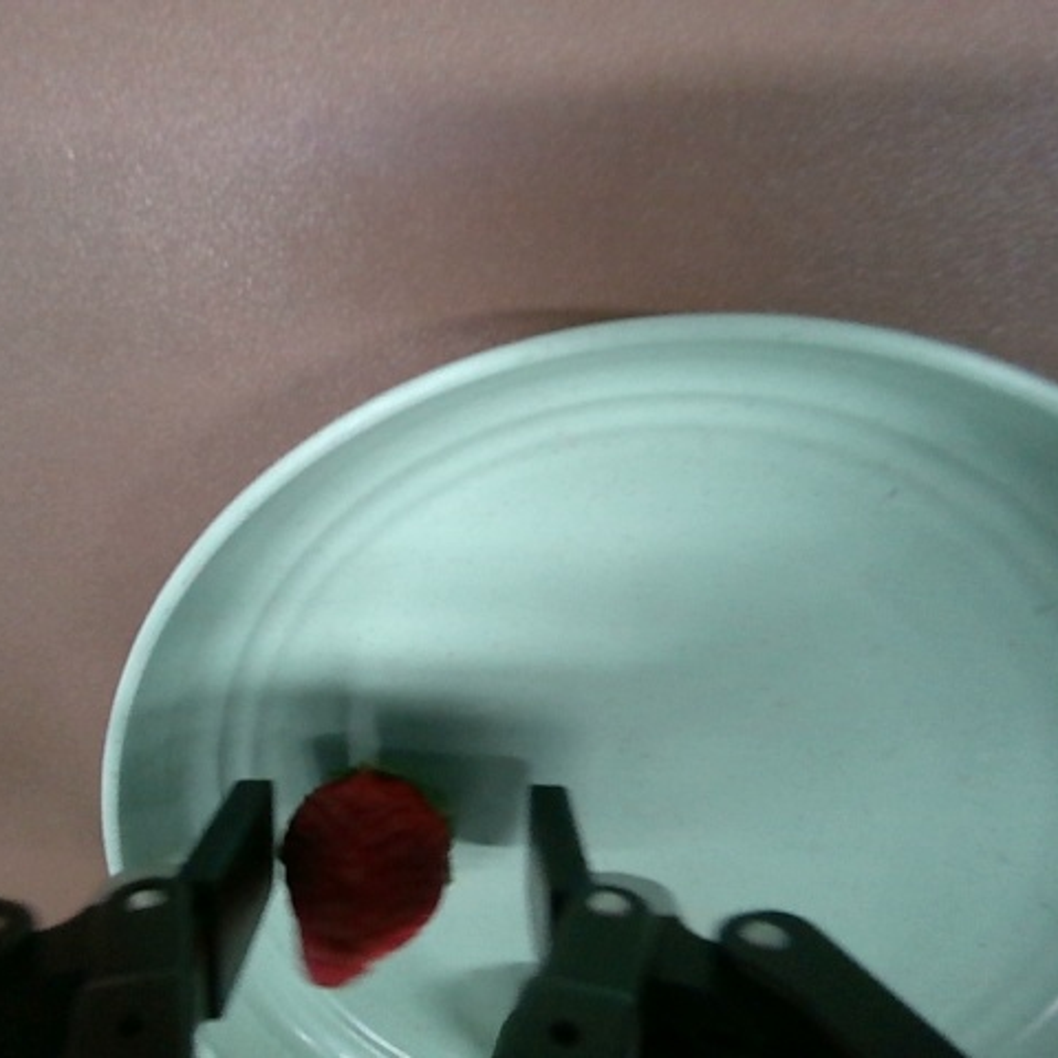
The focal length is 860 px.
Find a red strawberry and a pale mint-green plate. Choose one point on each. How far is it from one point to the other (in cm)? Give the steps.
Red strawberry: pixel (364, 854), depth: about 14.3 cm
Pale mint-green plate: pixel (781, 585), depth: about 14.4 cm
Gap across the image: about 8.3 cm
Depth gap = 14.4 - 14.3 = 0.1 cm
Straight-line distance = sqrt(gap across the image^2 + depth gap^2) = sqrt(8.3^2 + 0.1^2) = 8.3 cm
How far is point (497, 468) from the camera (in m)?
0.14
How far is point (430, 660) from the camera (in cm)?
15.8
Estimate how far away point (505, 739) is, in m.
0.16
